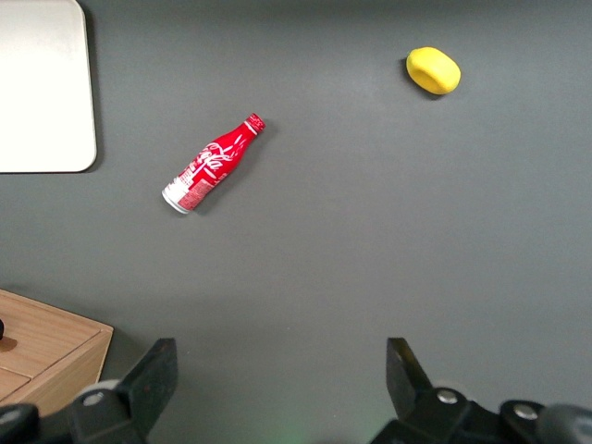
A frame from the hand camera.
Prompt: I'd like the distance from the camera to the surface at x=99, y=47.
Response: 0.556 m

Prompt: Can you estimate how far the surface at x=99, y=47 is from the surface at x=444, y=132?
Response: 0.565 m

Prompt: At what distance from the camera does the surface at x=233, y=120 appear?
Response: 0.571 m

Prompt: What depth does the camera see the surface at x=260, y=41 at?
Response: 0.556 m

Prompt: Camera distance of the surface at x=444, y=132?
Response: 0.574 m

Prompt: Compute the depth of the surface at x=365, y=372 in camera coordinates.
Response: 0.626 m

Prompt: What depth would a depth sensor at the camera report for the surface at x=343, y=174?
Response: 0.582 m

